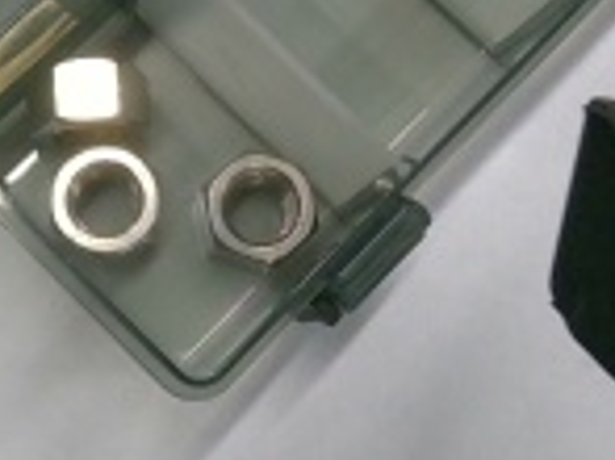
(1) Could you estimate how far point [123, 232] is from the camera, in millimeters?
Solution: 178 mm
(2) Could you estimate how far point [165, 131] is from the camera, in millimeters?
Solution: 185 mm
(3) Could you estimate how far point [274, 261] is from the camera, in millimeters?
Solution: 173 mm
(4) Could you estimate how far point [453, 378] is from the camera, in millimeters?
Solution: 190 mm
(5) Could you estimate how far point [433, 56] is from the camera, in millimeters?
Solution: 200 mm
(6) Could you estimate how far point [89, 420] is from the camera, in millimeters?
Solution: 173 mm
